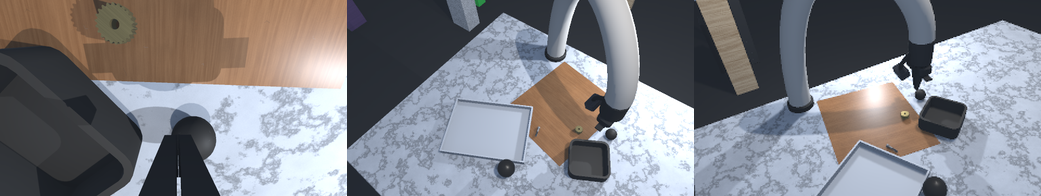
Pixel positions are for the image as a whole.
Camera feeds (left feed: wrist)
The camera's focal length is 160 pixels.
[INFO] the gear at pixel <110, 22> observed depth: 11.1 centimetres.
[INFO] point <192, 65> observed depth: 13.4 centimetres.
[INFO] distance camera to the tray at pixel <54, 139>: 15.5 centimetres.
[INFO] the ball at pixel <198, 133> range from camera: 12.1 centimetres.
[INFO] point <262, 29> z distance from camera: 12.5 centimetres.
[INFO] measured depth of point <199, 125>: 12.5 centimetres.
